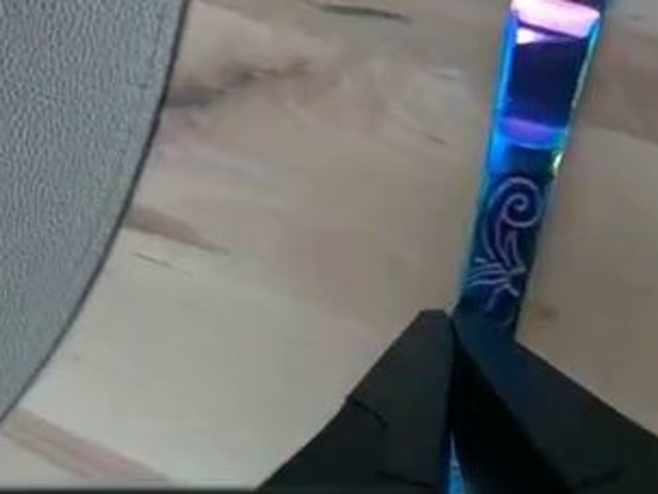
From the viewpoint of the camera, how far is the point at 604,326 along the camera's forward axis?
109 millimetres

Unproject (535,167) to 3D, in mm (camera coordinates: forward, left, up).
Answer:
(106, -32, 12)

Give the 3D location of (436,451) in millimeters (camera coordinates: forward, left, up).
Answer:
(63, -10, -18)

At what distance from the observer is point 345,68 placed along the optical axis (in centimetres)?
11.4

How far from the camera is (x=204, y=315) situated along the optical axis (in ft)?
0.429

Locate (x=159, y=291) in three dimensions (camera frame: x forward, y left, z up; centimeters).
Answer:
(13.3, 3.1, -0.8)

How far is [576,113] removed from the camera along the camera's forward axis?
104 mm

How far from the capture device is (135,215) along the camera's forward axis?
131 millimetres

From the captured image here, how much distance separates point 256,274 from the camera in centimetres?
12.6

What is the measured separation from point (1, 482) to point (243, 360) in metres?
0.064

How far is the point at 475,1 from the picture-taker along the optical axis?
106 millimetres

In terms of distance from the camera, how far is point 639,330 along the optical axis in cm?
10.8

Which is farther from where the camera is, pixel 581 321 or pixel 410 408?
pixel 581 321

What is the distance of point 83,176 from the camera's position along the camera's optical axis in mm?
133

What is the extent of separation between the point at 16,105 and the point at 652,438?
0.398 ft

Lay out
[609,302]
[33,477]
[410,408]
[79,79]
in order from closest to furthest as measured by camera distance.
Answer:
[410,408], [609,302], [79,79], [33,477]

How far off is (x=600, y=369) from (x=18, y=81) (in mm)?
115

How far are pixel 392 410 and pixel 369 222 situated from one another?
51 mm

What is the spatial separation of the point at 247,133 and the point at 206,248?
22 millimetres

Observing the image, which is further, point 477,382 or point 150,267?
point 150,267

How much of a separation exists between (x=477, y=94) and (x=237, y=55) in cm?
4.1

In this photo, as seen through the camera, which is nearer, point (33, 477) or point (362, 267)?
point (362, 267)

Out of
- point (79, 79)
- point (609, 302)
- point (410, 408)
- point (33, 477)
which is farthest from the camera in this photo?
point (33, 477)
